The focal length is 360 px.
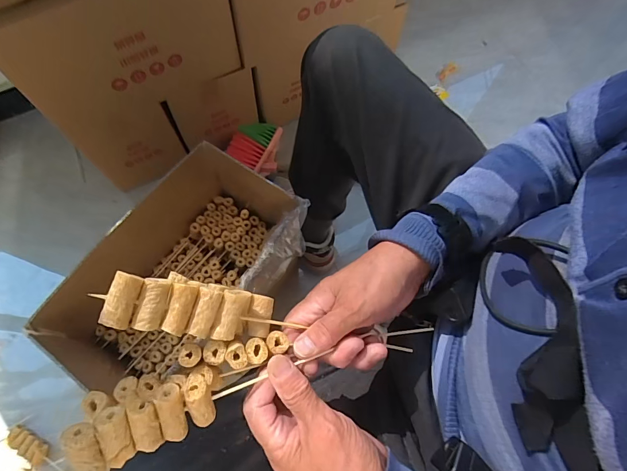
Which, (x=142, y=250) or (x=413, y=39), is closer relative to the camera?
(x=142, y=250)

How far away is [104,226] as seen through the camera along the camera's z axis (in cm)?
88.6

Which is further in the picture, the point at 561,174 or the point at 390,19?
the point at 390,19

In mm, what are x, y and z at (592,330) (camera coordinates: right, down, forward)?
(165, 56, 221)

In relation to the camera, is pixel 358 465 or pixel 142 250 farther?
pixel 142 250

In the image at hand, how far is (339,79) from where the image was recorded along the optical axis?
448 millimetres

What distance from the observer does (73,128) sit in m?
0.665

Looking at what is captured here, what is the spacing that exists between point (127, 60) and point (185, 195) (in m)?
0.243

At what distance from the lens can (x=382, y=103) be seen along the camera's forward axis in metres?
0.427

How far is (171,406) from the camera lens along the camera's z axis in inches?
9.54

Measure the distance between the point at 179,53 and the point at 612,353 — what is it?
2.343 ft

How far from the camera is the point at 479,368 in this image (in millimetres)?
300

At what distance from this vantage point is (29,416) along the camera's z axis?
2.350ft

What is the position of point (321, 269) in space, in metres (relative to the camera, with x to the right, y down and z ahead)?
(0.017, 0.077, 0.827)

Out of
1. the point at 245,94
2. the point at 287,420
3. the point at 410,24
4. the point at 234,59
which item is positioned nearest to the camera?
the point at 287,420

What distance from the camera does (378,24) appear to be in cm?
85.3

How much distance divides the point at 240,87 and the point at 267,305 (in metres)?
0.637

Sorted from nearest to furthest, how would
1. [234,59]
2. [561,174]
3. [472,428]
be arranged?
[472,428] < [561,174] < [234,59]

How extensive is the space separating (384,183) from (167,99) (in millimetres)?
510

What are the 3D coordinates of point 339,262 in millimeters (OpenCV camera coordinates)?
(59, 63, 846)

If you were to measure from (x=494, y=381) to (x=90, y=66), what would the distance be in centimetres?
70.8

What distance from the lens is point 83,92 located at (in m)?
0.613

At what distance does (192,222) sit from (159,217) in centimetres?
10.8
